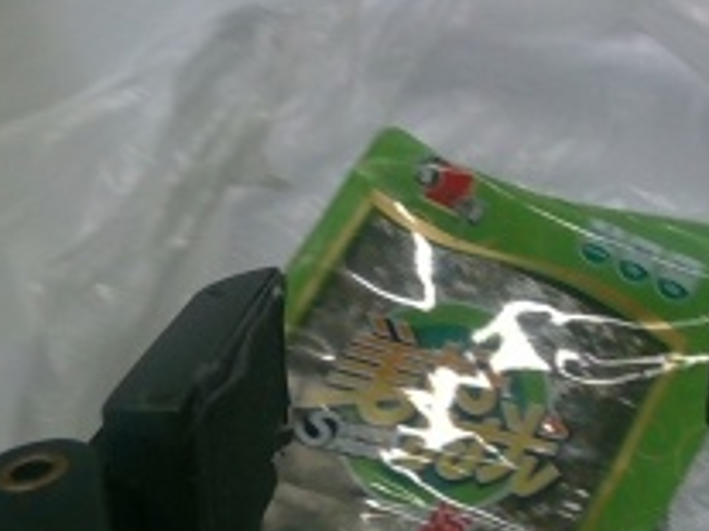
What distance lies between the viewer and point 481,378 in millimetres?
164

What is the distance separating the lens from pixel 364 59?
23.4cm

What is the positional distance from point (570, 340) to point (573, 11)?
3.82 inches

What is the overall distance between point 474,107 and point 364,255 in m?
0.074

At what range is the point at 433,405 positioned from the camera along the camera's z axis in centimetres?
16.4

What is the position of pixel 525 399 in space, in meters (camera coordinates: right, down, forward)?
(0.038, 0.029, 0.160)

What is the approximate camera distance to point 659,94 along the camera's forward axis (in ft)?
0.696

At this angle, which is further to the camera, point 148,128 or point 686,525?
point 148,128

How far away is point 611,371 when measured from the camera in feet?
0.515

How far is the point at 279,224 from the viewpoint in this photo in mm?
217

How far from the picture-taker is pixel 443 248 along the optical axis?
0.180 metres

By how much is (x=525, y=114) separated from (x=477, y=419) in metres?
0.105

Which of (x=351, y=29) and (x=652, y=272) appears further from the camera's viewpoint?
(x=351, y=29)

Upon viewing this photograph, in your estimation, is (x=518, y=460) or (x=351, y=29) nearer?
(x=518, y=460)

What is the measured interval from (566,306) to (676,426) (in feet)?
0.116

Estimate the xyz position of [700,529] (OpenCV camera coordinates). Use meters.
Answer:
(0.075, 0.057, 0.152)

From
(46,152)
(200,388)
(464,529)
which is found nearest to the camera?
(200,388)

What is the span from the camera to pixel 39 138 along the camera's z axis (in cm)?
19.8

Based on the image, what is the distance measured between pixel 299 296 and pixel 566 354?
0.065m

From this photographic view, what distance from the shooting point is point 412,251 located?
0.181m

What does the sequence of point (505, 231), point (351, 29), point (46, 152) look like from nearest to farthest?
point (505, 231)
point (46, 152)
point (351, 29)

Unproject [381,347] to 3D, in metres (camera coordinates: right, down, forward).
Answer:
(0.007, 0.019, 0.173)
